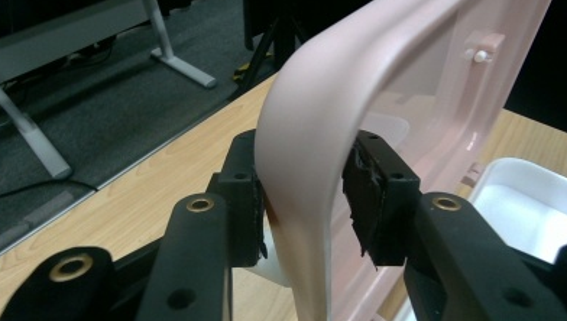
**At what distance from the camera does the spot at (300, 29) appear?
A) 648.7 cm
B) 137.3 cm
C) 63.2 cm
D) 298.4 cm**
B

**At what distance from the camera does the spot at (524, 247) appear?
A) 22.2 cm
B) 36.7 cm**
A

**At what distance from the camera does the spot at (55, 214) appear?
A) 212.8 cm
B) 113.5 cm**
B

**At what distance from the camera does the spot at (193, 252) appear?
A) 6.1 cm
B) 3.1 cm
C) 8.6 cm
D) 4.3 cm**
A

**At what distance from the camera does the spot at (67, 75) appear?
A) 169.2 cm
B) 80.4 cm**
A

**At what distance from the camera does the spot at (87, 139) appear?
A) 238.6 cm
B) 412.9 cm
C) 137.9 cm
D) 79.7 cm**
C

